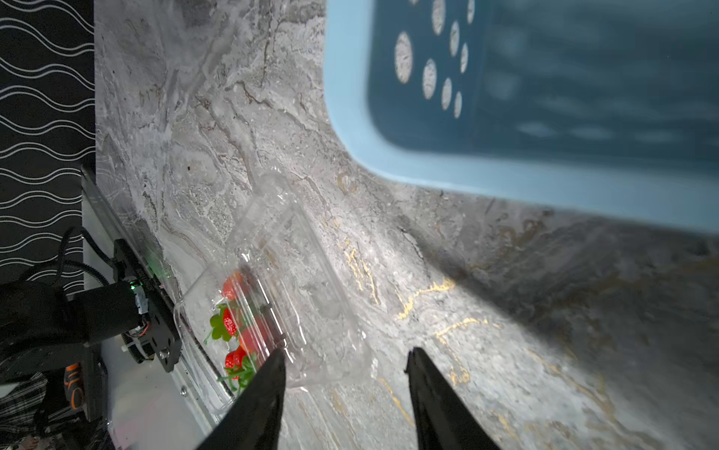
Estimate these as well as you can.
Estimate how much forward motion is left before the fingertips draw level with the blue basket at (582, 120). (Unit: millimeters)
36 millimeters
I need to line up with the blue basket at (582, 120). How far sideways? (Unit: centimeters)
8.4 centimeters right
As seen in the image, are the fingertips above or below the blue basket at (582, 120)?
below
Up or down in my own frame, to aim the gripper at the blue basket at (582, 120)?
up
